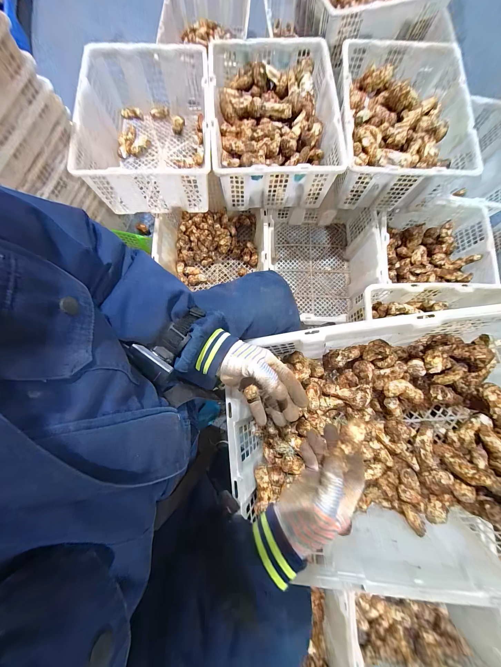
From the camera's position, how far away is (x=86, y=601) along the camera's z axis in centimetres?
12.2

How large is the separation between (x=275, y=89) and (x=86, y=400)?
99.4cm

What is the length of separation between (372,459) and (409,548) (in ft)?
0.404

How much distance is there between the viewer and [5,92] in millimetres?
433

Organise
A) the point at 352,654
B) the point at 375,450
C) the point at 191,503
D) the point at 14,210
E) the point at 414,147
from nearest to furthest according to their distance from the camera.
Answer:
the point at 14,210, the point at 191,503, the point at 375,450, the point at 352,654, the point at 414,147

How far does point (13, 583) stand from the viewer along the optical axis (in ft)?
0.372

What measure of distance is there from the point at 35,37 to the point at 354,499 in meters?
2.307

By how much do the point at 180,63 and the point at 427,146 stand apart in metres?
0.749

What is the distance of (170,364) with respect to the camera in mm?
317

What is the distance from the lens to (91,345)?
17.8 cm

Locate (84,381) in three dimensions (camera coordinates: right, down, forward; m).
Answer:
(-0.119, 0.035, 0.161)

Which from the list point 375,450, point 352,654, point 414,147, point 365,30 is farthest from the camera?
point 365,30

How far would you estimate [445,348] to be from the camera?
1.237 feet

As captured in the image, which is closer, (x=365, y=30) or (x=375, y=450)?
(x=375, y=450)

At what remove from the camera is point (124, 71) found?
0.677 metres

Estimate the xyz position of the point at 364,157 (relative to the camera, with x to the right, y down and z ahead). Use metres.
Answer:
(0.329, -0.506, 0.645)

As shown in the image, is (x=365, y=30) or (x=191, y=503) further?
(x=365, y=30)

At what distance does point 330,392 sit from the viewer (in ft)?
1.430

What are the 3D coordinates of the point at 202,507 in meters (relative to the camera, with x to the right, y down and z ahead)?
(-0.066, 0.239, 0.308)

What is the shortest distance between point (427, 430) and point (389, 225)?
743 mm

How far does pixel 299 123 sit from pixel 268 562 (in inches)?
37.49

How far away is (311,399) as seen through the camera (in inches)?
15.81
